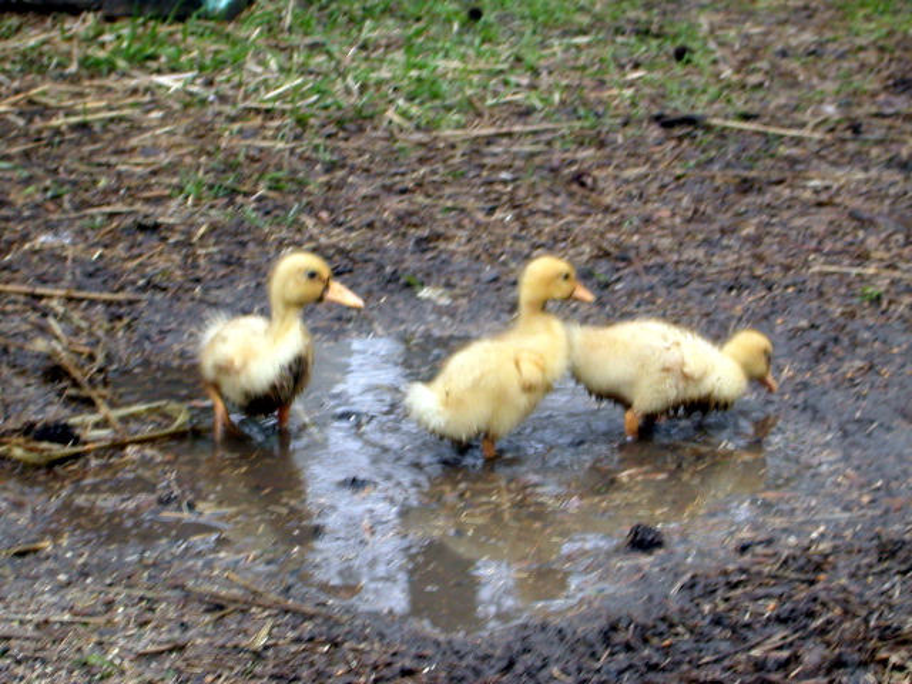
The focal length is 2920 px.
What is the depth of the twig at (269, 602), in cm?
255.9
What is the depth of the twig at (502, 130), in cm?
380.4
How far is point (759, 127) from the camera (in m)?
3.804
